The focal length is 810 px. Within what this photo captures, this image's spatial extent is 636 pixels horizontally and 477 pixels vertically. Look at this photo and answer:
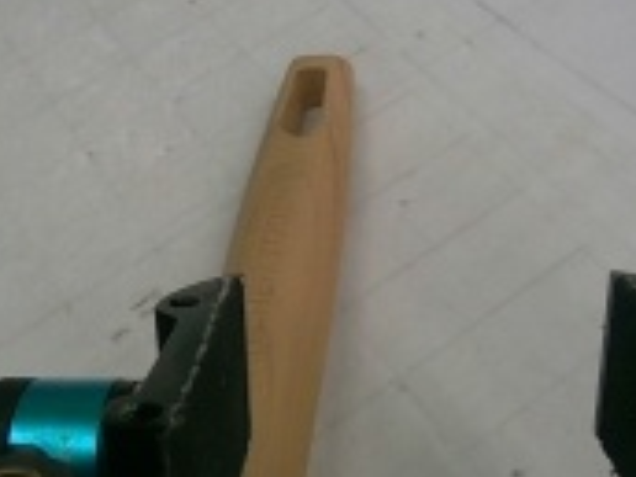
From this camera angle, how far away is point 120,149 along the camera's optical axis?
7.75 inches

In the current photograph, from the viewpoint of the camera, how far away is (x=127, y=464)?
0.223ft

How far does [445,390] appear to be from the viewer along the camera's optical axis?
0.487ft

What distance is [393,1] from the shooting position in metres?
0.213

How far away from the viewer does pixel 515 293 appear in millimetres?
158

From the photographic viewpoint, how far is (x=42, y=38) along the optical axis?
0.225 meters

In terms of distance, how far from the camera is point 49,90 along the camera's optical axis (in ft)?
0.697

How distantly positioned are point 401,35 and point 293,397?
4.07 inches

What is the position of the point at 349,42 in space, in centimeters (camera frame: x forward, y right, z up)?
(20.6, 0.8, 4.9)

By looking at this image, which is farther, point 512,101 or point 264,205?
point 512,101

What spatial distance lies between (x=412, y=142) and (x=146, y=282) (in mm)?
67

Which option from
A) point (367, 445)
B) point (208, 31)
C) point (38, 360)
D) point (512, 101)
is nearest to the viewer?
point (367, 445)

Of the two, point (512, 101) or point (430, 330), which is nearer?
point (430, 330)

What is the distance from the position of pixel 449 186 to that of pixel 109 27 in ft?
0.352

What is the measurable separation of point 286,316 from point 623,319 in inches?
2.80

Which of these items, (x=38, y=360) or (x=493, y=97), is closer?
(x=38, y=360)

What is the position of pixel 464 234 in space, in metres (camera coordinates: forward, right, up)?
(0.168, 0.031, 0.001)

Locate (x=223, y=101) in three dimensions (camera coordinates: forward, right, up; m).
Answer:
(0.201, -0.023, 0.033)

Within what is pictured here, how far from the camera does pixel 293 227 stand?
16.2 centimetres

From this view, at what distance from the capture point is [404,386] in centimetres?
15.0

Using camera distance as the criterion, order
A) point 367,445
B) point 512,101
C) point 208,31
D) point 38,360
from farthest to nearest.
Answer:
point 208,31
point 512,101
point 38,360
point 367,445

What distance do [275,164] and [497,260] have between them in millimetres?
51
